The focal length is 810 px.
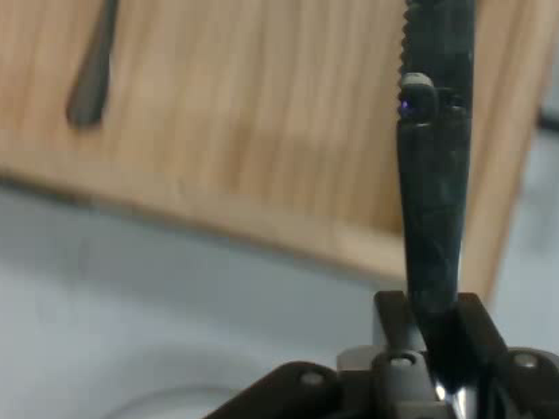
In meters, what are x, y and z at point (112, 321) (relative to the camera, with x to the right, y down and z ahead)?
(-0.089, 0.060, 0.441)

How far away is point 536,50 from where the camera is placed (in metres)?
0.348

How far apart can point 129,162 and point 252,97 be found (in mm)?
74

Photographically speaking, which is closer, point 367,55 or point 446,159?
point 446,159

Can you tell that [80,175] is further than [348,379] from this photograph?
Yes

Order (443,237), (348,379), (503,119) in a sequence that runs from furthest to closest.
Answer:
(503,119)
(443,237)
(348,379)

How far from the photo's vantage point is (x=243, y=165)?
1.413 ft

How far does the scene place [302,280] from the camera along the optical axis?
1.411ft

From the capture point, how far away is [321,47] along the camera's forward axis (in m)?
0.425

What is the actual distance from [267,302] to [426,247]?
10.68 inches

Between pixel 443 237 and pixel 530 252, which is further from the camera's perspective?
pixel 530 252

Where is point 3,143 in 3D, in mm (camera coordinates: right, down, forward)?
(-121, -29, 362)

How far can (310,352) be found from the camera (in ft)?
1.413

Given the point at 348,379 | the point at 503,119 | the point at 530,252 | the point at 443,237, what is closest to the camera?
the point at 348,379

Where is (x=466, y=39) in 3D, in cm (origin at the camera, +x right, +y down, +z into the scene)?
(3.7, -3.3, 15.9)

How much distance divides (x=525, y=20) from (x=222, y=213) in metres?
0.155

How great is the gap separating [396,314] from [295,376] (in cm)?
4.0

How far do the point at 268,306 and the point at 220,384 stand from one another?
4.9 centimetres

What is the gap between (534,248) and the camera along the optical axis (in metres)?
0.419

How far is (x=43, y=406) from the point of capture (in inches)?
17.52

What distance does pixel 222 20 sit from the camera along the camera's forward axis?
0.430 m

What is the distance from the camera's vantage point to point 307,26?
0.426 metres

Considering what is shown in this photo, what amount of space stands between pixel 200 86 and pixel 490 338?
305mm
